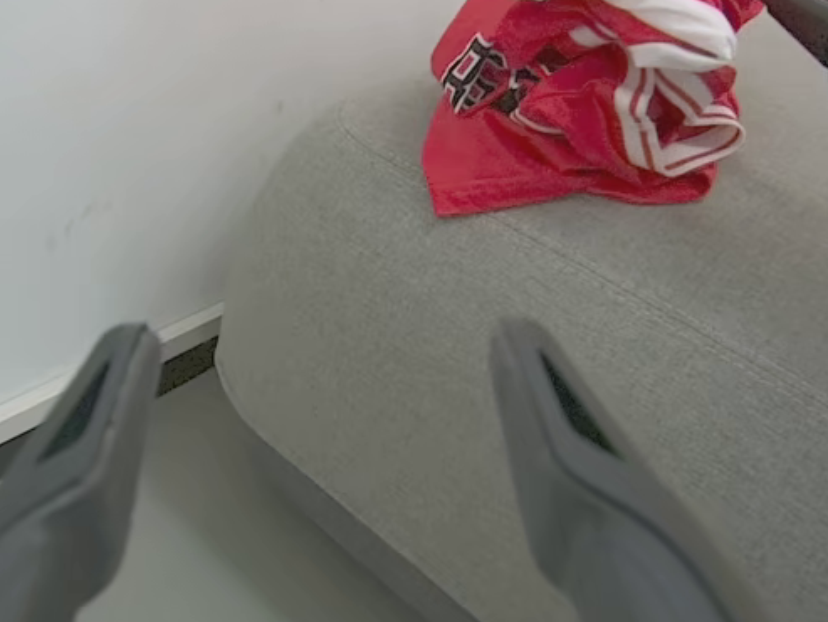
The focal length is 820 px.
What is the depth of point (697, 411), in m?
0.370
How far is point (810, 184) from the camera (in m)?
0.450
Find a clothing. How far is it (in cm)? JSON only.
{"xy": [600, 78], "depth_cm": 39.7}
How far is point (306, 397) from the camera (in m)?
0.523
